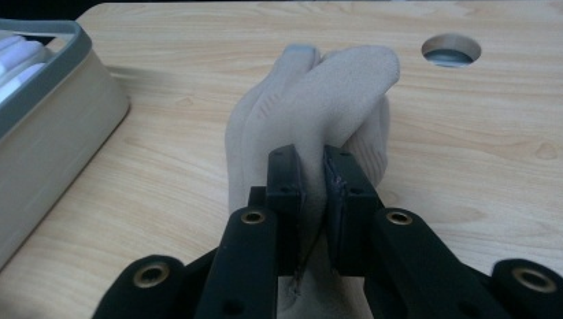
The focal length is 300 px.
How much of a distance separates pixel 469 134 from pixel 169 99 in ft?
0.915

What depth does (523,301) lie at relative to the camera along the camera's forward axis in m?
0.050

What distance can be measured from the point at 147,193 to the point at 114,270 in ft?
0.207

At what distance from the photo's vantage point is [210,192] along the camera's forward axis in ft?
0.779

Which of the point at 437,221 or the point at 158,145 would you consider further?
the point at 158,145

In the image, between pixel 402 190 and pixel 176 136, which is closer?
pixel 402 190

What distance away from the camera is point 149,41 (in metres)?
0.389

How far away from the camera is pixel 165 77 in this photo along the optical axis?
13.26 inches

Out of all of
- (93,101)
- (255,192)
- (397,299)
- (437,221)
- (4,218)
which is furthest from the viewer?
(93,101)

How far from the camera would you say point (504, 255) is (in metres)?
0.174

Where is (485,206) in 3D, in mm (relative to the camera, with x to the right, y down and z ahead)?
(131, 30, 191)

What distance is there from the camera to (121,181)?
261 mm

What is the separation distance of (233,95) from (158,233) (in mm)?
149

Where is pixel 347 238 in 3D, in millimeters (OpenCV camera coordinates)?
(17, 21, 79)

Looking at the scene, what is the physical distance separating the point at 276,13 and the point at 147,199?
0.272 m

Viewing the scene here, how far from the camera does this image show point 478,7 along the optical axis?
30.3cm

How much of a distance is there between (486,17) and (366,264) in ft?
1.070

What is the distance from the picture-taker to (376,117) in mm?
142

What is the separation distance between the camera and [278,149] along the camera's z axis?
117 millimetres

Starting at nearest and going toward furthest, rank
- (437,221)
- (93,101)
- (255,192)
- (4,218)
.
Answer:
(255,192) → (437,221) → (4,218) → (93,101)

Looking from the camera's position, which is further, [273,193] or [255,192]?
[255,192]

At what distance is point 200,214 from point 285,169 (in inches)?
6.09

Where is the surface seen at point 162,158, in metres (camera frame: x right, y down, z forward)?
(-0.108, -0.001, 0.268)
